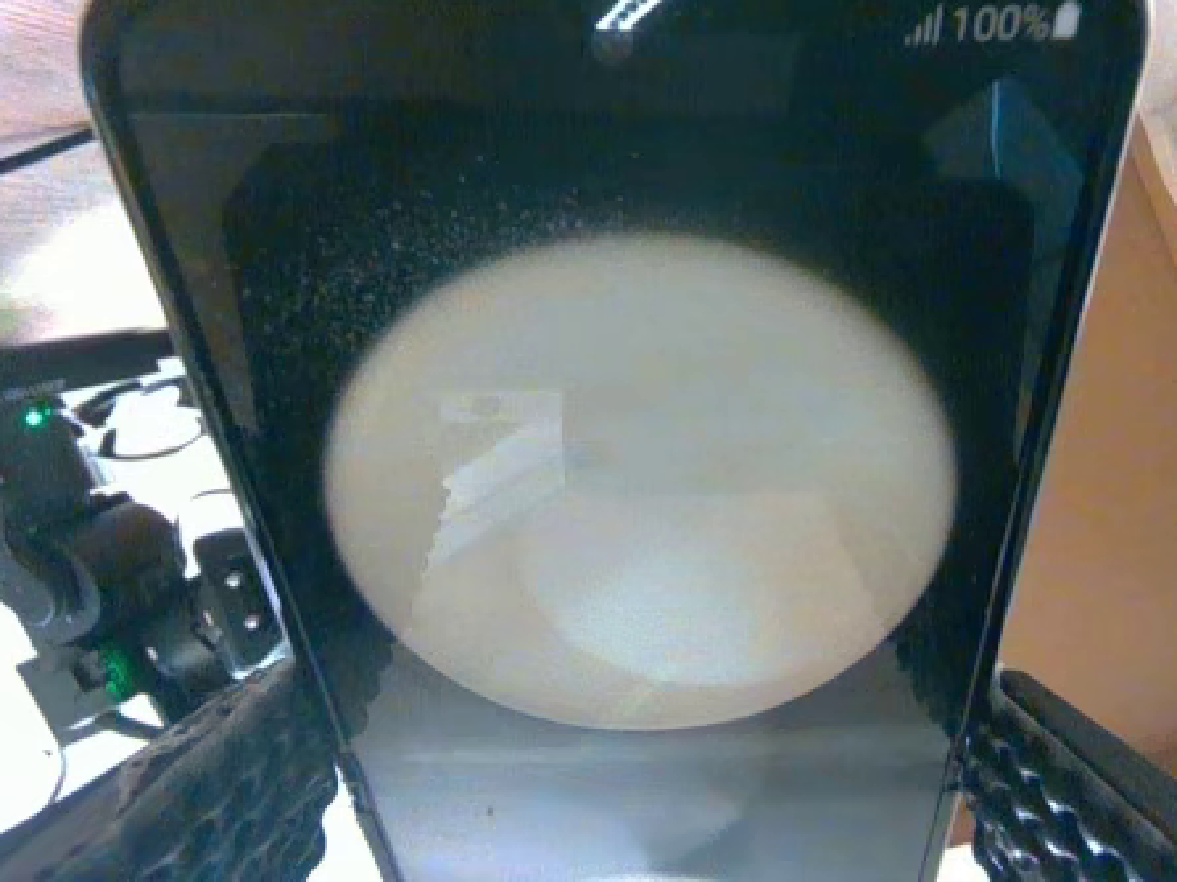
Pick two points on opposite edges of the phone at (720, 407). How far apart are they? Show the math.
Actual span ≈ 7.1 cm
Opposite edges: (207, 407), (1056, 407)
Span in the image = 1056 - 207 = 849 px
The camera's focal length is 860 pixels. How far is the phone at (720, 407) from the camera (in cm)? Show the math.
Distance from the camera = focal length · actual span / span in the image = 860 · 7.1 / 849 = 7.2 cm
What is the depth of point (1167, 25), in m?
0.672
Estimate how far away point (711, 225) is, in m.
0.064
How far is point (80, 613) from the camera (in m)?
0.470
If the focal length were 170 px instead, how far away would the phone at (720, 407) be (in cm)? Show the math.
Distance from the camera = focal length · actual span / span in the image = 170 · 7.1 / 849 = 1.4 cm
